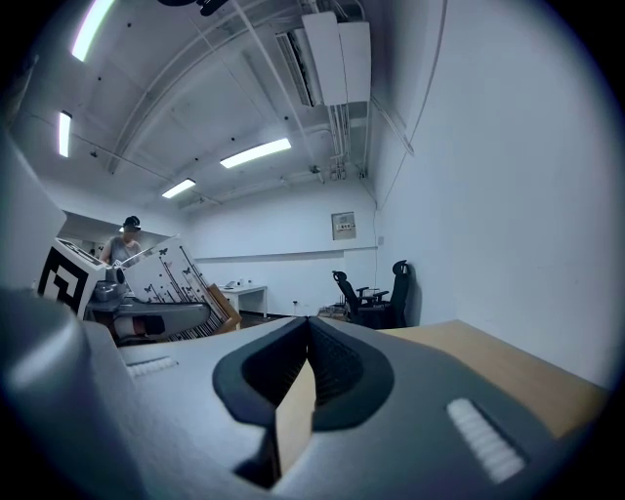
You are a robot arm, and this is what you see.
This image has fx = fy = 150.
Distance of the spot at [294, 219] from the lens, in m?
Depth: 2.955 m.

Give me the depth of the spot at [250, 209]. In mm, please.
Roughly 3242 mm.

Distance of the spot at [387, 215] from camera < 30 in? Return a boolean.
false

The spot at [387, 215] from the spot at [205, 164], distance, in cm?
Estimated: 331.3 cm.

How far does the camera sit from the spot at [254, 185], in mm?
Estimated at 2854 mm.

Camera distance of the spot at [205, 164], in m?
Roughly 2.261 m.

